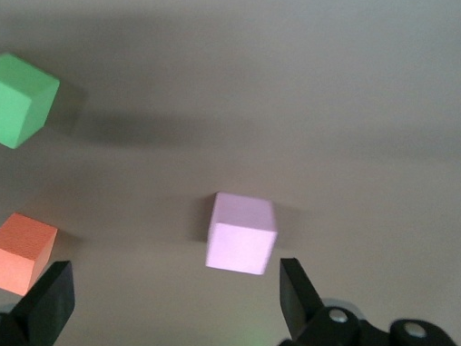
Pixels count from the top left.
When shrinking the frame from the right edge only, which survives the crop longest, the pink block at x=240, y=232 or the orange cube at x=16, y=252?
Answer: the orange cube
If the arm picks up the orange cube at x=16, y=252 and sets it down on the pink block at x=240, y=232, is its sideways motion in the image rightward?
Answer: yes
Rejecting the object shown higher in the frame, which of the orange cube at x=16, y=252 or the green block at x=6, y=99 would be chosen?
Answer: the orange cube
